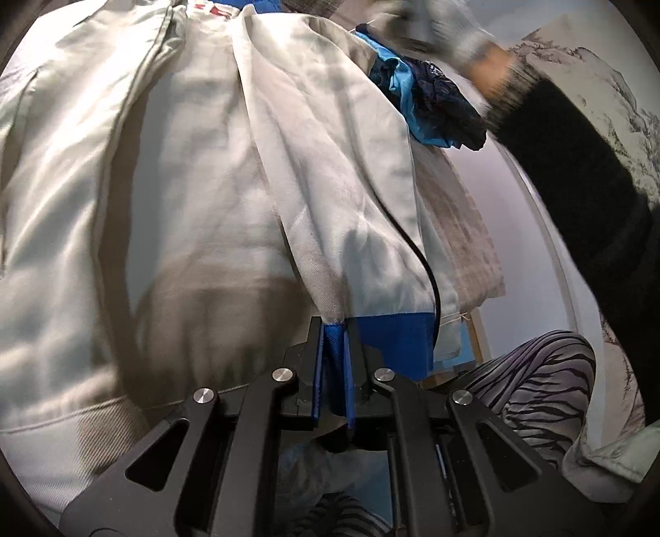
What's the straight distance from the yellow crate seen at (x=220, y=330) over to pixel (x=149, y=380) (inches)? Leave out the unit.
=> Not in frame.
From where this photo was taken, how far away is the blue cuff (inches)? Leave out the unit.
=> 5.0
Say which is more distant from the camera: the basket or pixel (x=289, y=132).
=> No basket in this image.
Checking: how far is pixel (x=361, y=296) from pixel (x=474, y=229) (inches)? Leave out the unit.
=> 17.5
